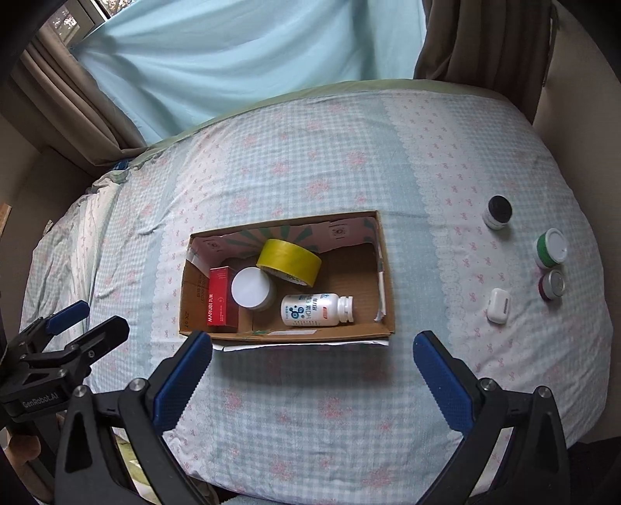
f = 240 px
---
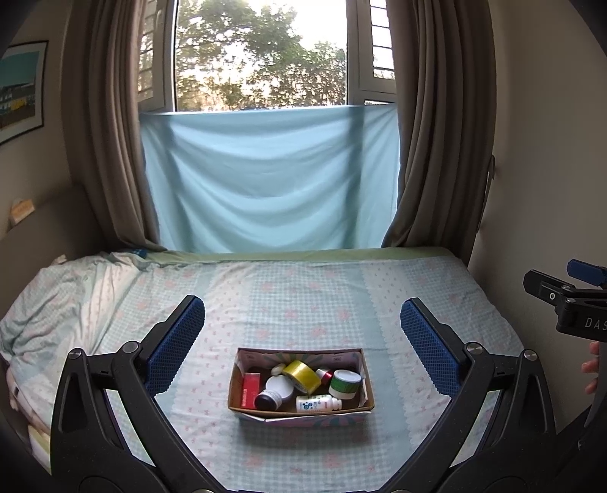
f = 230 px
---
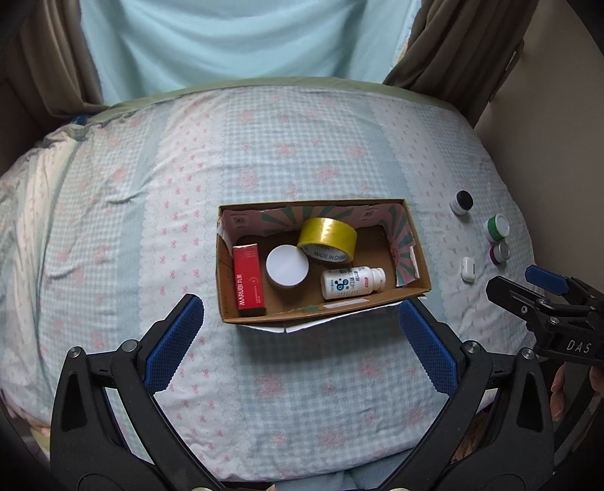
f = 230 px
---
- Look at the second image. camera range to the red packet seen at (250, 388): 47.2 cm
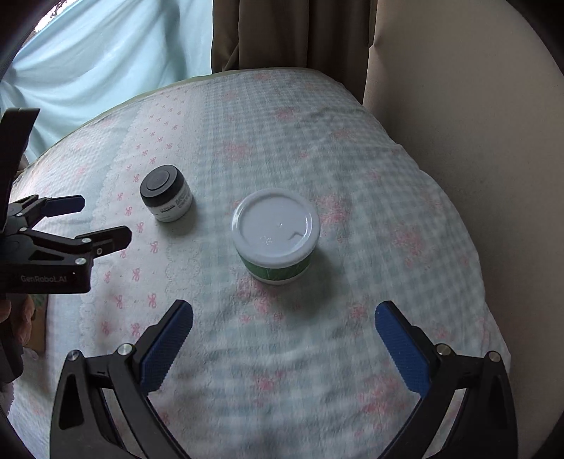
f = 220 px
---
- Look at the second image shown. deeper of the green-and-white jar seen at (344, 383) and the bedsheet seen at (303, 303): The bedsheet
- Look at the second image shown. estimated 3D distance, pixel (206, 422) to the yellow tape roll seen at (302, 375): 28.9 cm
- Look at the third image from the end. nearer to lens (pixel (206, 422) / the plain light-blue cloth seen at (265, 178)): Pixel (206, 422)
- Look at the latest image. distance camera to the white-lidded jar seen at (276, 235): 16.1 cm
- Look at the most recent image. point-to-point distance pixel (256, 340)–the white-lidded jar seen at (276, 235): 9.1 cm
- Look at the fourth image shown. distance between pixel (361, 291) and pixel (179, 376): 18.4 cm
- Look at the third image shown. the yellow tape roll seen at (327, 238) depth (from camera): 34.6 cm
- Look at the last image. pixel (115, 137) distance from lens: 32.7 cm
